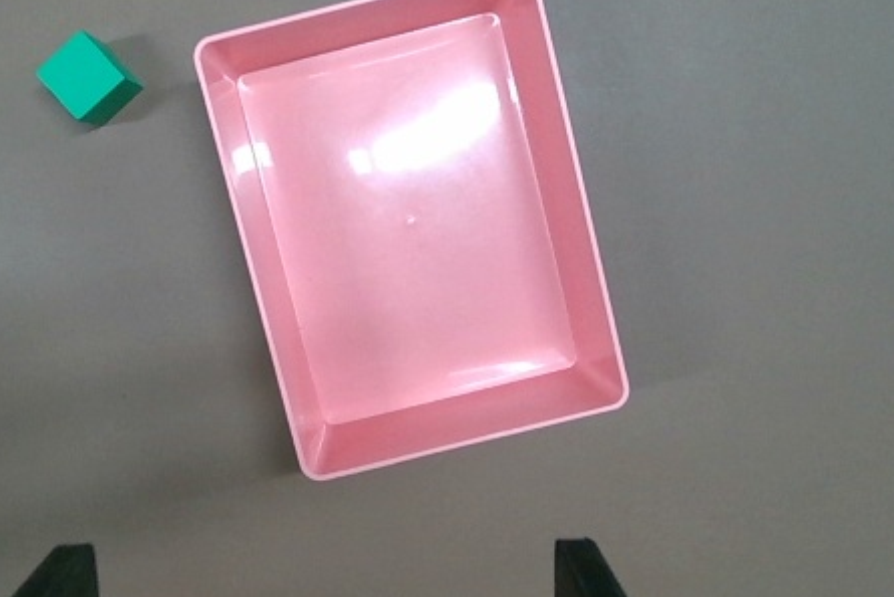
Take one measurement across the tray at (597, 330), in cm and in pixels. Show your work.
Real span ≈ 32.3 cm
Edges: (361, 0), (471, 443)
Span in pixels = √((471 - 361)² + (443 - 0)²) = 456 px
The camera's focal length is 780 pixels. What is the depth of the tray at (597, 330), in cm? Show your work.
Depth = focal length · real span / span in pixels = 780 · 32.3 / 456 = 55.2 cm
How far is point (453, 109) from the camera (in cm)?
62.6
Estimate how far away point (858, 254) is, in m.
0.639
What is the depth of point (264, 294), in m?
0.564
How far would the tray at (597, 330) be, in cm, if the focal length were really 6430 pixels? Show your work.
Depth = focal length · real span / span in pixels = 6430 · 32.3 / 456 = 455.5 cm
